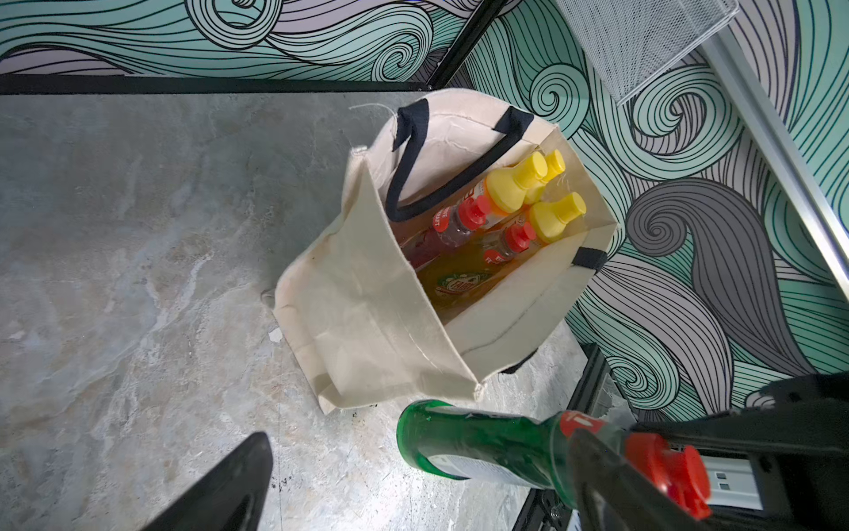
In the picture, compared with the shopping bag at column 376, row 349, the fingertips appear lower.
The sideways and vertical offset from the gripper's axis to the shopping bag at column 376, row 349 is 1.3 in left and 2.6 in down.
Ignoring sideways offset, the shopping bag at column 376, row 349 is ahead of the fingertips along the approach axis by 4.6 in.
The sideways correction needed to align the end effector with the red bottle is 1.6 in right.
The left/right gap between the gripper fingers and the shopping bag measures 1.3 in left.
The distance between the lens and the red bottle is 12.4 in.
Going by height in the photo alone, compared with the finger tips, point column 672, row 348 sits higher.
